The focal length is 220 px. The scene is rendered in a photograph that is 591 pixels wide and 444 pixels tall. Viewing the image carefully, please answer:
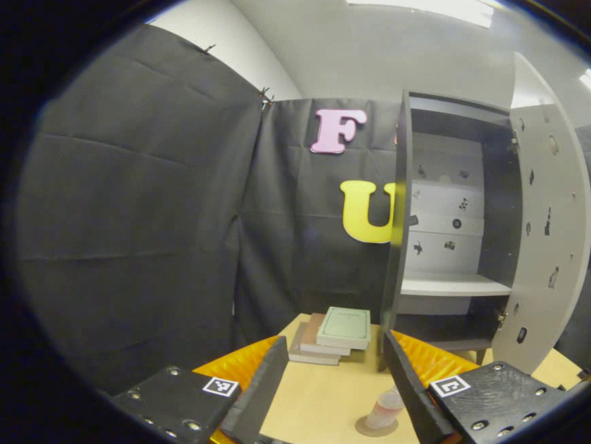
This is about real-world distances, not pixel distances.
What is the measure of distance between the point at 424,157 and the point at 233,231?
1002 mm

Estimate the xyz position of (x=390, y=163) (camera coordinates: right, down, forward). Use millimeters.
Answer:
(492, -355, 1028)

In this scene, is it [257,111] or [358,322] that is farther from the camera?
[257,111]

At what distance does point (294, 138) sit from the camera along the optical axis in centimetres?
119.0

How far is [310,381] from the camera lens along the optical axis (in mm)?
494

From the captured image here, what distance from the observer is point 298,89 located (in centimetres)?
275.3

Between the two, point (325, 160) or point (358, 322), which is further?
point (325, 160)

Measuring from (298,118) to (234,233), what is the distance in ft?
2.83

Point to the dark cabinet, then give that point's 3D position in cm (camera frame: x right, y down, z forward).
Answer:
(446,204), at (60.1, -8.5, 71.8)

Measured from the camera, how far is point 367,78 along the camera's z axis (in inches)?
85.59

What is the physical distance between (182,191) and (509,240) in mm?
1255

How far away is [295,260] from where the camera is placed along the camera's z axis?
3.540 feet

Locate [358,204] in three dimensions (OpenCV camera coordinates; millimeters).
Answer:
(302, -97, 1015)

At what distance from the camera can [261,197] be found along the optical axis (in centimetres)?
115.1

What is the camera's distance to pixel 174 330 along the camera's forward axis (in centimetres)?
72.7

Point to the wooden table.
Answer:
(316, 404)

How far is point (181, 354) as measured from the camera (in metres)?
0.72

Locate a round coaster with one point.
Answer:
(371, 428)

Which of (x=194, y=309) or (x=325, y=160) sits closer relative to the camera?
(x=194, y=309)

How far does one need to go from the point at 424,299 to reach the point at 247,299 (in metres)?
0.89

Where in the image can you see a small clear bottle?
(387, 407)
